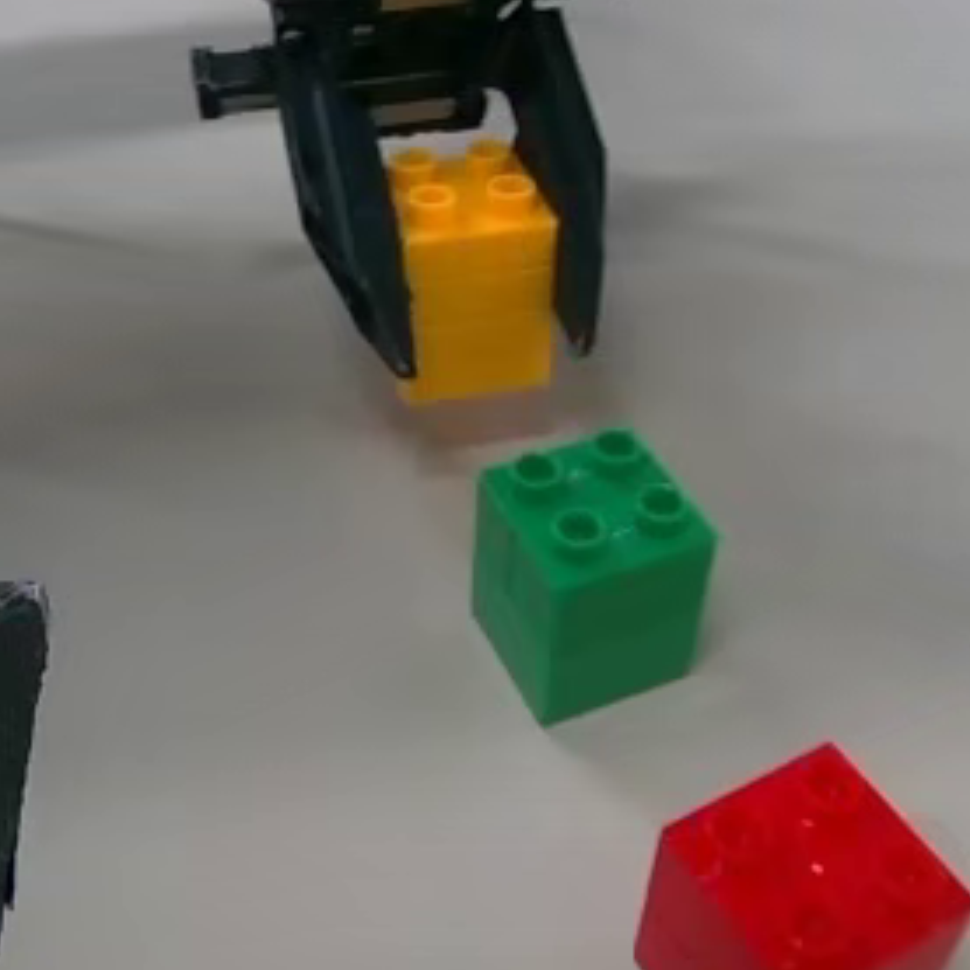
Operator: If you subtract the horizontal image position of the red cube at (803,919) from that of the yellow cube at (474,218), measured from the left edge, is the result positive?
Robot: no
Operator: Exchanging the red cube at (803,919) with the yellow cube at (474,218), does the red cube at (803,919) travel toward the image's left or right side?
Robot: left
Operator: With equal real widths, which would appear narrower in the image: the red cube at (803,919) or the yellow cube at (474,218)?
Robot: the yellow cube
